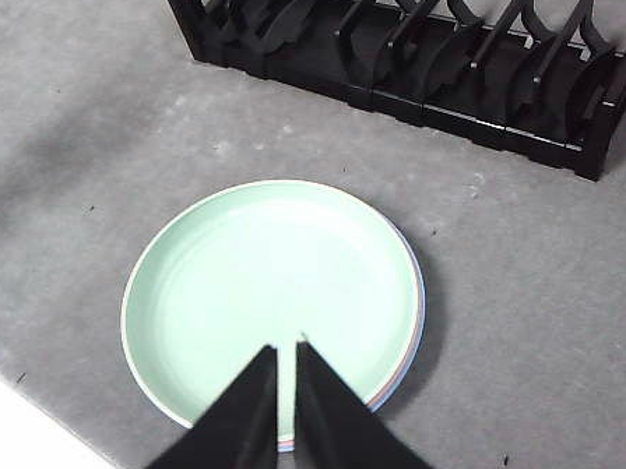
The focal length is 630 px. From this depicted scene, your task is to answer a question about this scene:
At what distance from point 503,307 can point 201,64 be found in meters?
0.39

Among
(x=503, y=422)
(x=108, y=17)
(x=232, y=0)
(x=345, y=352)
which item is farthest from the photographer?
(x=108, y=17)

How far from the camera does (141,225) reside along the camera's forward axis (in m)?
0.53

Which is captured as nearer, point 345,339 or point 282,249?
point 345,339

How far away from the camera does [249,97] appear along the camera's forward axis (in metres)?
0.59

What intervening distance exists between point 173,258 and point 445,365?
0.21 meters

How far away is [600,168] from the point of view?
466mm

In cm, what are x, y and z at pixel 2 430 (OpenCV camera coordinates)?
(-22.4, 14.2, 45.2)

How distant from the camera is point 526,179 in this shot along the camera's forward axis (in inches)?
19.01

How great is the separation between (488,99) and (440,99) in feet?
0.13

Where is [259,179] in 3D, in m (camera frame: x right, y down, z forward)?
(-0.046, -0.047, 0.535)

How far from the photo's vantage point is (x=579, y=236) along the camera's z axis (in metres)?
0.45

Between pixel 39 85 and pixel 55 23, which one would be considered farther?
pixel 55 23

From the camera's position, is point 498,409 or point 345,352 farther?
point 345,352

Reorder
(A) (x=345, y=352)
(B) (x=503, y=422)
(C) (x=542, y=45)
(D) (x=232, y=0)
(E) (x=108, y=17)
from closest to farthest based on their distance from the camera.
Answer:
(B) (x=503, y=422) < (A) (x=345, y=352) < (C) (x=542, y=45) < (D) (x=232, y=0) < (E) (x=108, y=17)

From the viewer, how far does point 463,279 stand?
0.45m

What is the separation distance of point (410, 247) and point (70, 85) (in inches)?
16.70

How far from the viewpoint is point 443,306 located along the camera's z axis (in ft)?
1.44

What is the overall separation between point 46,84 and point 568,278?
549 millimetres

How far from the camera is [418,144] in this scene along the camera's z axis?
0.52m

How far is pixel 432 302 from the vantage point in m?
0.44

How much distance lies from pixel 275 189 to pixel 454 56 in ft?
0.65

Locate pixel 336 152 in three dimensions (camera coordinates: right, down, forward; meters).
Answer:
(0.020, -0.070, 0.533)
